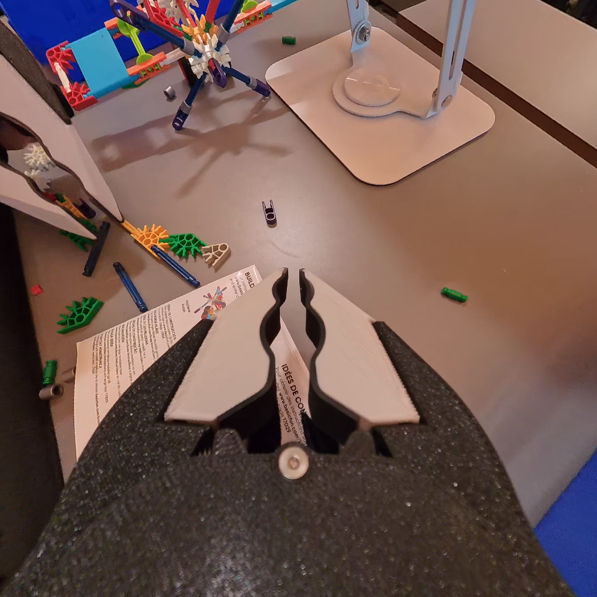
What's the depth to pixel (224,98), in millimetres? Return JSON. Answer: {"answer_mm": 301}
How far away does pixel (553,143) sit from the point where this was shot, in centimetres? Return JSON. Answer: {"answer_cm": 25.1}
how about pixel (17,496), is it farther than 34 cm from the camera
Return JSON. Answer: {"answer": false}
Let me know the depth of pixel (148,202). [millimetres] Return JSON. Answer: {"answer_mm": 251}
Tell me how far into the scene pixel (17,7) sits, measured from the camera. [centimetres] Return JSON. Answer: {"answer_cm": 25.2}
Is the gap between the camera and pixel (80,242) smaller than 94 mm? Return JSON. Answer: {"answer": false}
